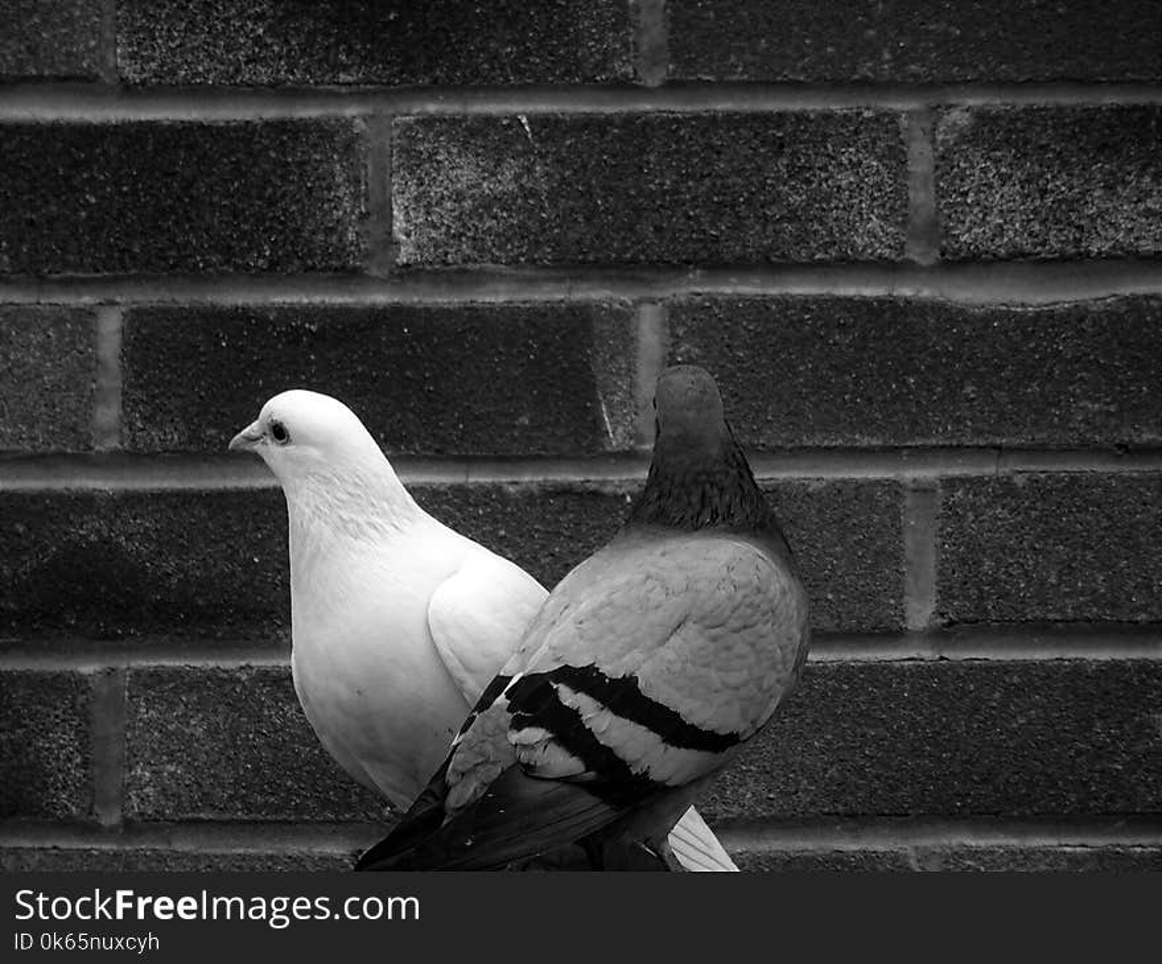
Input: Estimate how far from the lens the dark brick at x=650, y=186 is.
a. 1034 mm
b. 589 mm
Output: a
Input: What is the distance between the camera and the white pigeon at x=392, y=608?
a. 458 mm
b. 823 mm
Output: b
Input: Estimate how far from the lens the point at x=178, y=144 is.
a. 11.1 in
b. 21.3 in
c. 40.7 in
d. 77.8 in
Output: c
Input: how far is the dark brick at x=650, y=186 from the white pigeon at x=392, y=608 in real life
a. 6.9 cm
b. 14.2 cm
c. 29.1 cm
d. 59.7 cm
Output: c
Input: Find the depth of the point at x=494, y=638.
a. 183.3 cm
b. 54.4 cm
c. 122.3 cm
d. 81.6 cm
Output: d
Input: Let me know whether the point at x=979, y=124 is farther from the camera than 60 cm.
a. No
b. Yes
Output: b
